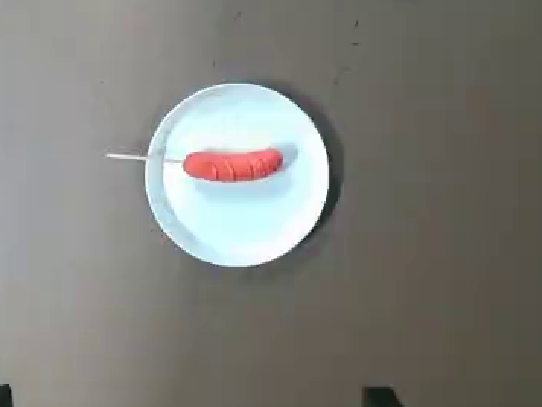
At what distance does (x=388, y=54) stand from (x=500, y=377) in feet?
1.177

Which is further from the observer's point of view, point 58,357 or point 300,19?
point 58,357

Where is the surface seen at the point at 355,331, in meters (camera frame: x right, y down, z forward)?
(0.088, 0.134, 0.635)

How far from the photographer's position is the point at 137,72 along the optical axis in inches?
23.15

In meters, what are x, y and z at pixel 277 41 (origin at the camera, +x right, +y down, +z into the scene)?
(0.006, -0.162, 0.590)

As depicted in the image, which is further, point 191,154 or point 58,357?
point 58,357

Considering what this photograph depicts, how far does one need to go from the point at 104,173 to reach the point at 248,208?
0.507 ft

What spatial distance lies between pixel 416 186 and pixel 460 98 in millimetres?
99

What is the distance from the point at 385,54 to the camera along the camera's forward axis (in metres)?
0.596

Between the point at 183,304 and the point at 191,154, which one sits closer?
the point at 191,154

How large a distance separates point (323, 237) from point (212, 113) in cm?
17.1

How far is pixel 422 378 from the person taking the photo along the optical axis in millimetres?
645

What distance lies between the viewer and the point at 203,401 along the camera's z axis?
63.9cm

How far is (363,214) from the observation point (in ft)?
2.028

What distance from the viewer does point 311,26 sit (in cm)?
58.9

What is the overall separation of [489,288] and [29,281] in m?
0.484

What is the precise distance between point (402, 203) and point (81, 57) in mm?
361

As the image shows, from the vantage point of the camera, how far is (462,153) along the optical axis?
613 mm

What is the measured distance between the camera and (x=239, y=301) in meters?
0.625

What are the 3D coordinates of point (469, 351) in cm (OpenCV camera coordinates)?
(20.8, 15.5, 64.2)

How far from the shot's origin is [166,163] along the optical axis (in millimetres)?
597
